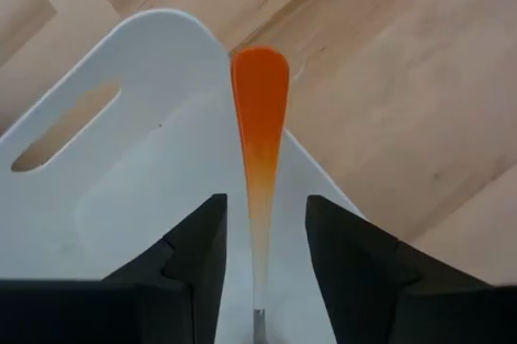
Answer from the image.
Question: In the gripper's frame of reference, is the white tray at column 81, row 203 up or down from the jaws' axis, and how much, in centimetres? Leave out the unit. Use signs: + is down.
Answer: 4.5

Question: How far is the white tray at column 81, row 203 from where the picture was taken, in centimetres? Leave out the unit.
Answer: 21.0

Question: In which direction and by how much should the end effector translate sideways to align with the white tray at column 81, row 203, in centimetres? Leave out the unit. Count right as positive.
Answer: -10.2

